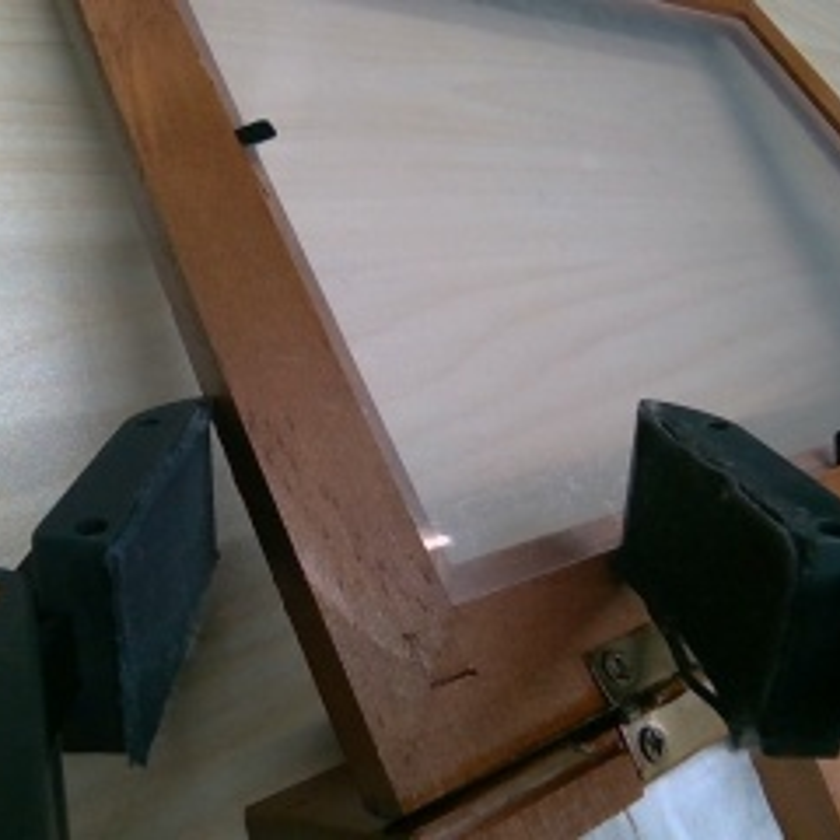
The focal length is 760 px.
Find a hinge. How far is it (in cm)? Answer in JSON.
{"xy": [673, 726], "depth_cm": 9.4}
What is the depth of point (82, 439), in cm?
12.3
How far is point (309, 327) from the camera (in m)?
0.10
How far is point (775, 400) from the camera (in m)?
0.22
